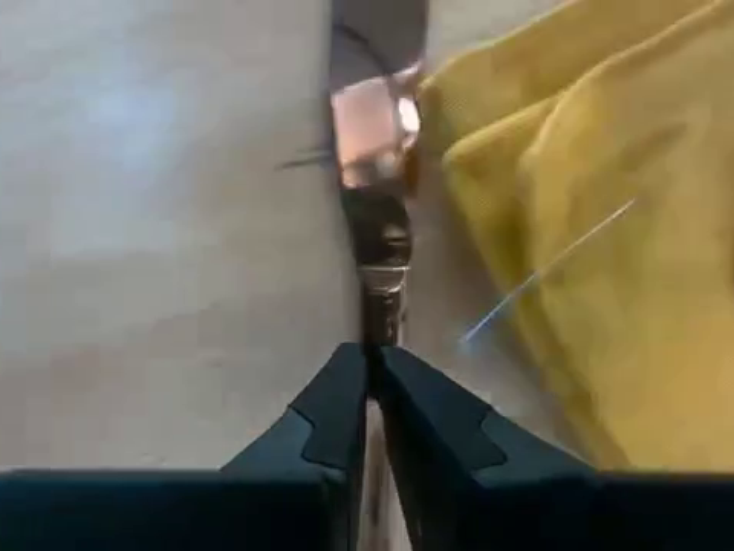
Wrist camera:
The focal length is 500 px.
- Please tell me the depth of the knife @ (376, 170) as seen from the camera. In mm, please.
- 97 mm.
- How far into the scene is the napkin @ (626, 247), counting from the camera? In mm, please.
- 105 mm.
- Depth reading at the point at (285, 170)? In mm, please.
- 94 mm.
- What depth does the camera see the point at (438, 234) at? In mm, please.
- 103 mm.
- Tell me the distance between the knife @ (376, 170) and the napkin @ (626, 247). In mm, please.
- 53 mm.
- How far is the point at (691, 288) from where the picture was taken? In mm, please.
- 109 mm.
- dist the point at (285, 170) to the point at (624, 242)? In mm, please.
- 70 mm.
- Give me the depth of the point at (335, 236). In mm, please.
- 99 mm.
